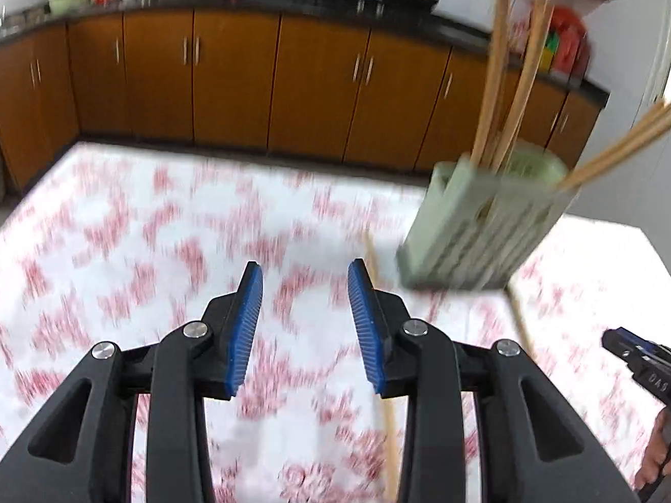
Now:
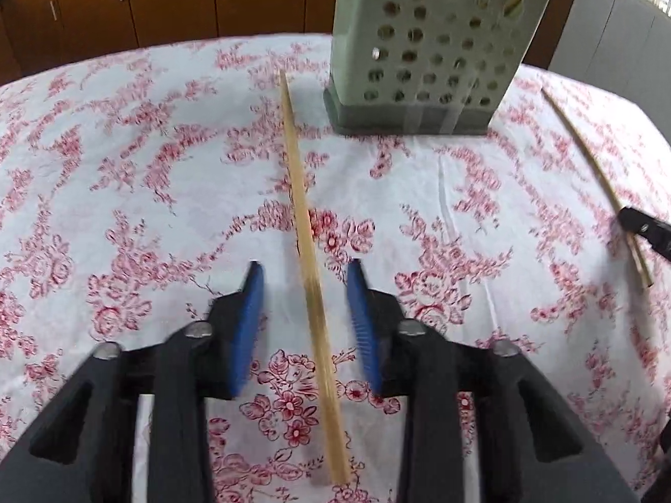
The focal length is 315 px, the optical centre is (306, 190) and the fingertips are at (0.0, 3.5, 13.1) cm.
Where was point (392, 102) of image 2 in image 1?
[447, 272]
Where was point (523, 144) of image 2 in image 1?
[527, 298]
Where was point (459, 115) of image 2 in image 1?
[488, 279]
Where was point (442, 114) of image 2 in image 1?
[477, 277]
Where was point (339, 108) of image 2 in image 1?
[413, 271]
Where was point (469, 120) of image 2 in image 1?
[493, 281]
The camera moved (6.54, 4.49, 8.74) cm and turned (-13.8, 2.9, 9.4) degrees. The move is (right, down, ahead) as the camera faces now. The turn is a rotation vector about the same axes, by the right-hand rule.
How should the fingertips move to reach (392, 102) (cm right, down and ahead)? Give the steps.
Match in image 1: (447, 272)
Lens distortion: too large to triangulate
Estimated depth ≈ 18.5 cm
Right of the camera ≈ 5.4 cm
Down from the camera ≈ -5.5 cm
Offset = (right, down, depth) - fingertips = (5.4, -5.5, 18.5) - (0.0, 3.5, 13.1) = (5.4, -9.0, 5.4) cm
If I closed now, would that point be between the fingertips? no
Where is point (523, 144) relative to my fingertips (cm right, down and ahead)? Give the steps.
Match in image 1: (527, 298)
Lens distortion: too large to triangulate
Estimated depth ≈ 21.2 cm
Right of the camera ≈ 17.9 cm
Down from the camera ≈ -3.8 cm
Offset = (right, down, depth) - fingertips = (17.9, -3.8, 21.2) - (0.0, 3.5, 13.1) = (17.9, -7.3, 8.1) cm
If I closed now, would that point be between the fingertips? no
